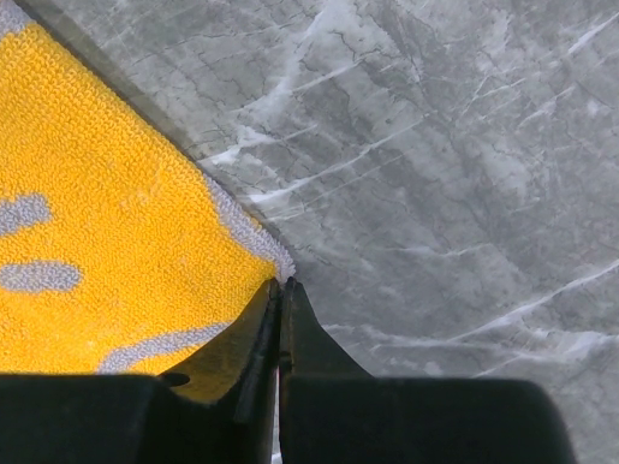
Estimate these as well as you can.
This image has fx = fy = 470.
Q1. Tell me how far into the scene point (260, 281) sits, measured from the camera. Roughly is fine. Spell it out.
A1. Fifteen centimetres.

Q2. For this image, determine the depth of point (7, 96). Roughly is fine. Spell it out.
A2. Twelve centimetres.

Q3. I want the one farther from the camera, point (89, 89) or point (614, 363).
A3. Point (614, 363).

Q4. Find the depth of point (93, 337). Roughly is fine. Spell it out.
A4. Fifteen centimetres.

Q5. Distance between point (89, 89) and point (561, 238) please
Roughly is fine. Spell it out.
A5. Fifteen centimetres.

